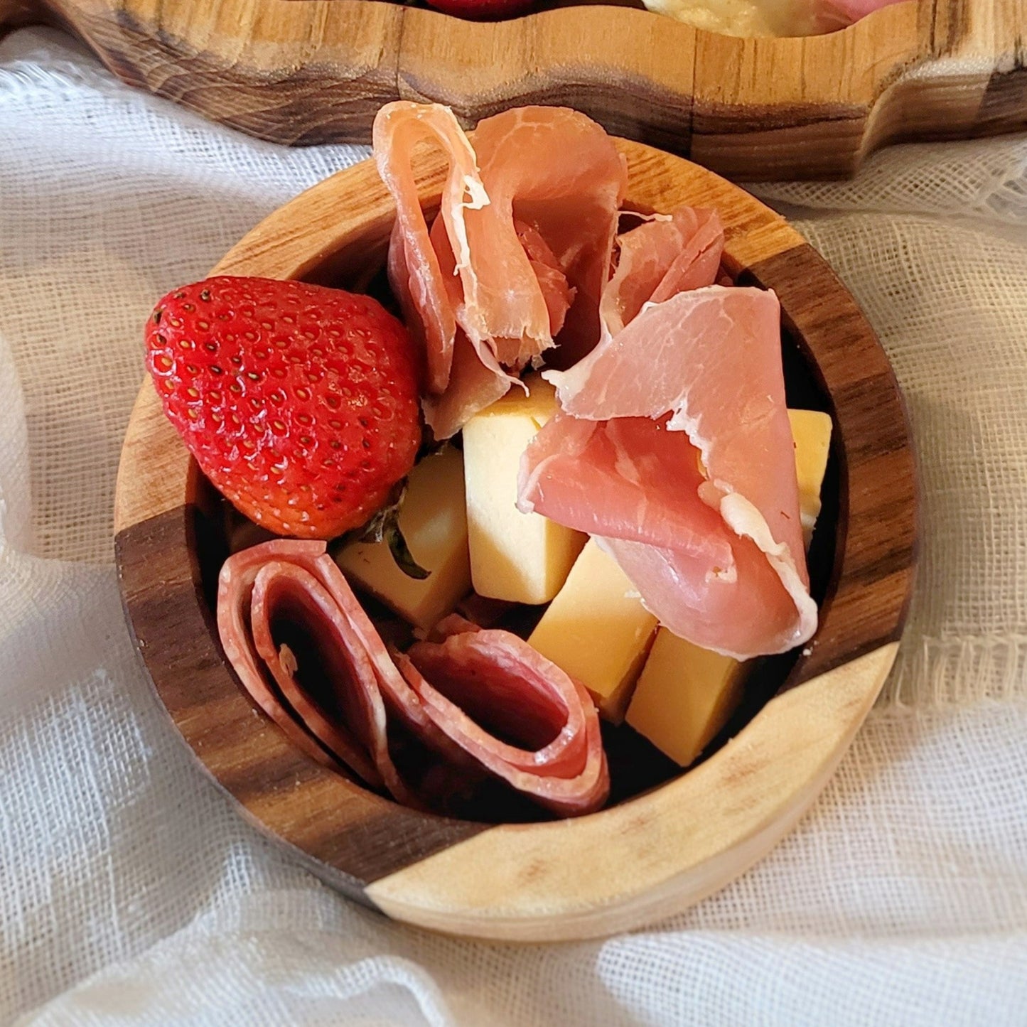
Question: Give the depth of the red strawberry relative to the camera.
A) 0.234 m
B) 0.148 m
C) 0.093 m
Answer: A)

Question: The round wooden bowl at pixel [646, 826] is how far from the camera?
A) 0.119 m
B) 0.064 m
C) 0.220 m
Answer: C)

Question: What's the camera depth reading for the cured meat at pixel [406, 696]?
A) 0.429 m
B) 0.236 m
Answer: B)

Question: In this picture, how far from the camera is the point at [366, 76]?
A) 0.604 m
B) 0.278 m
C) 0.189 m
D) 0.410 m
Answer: B)

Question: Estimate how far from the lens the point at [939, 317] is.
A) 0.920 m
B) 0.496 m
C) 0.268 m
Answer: C)

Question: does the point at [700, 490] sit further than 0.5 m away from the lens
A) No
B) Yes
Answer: A)

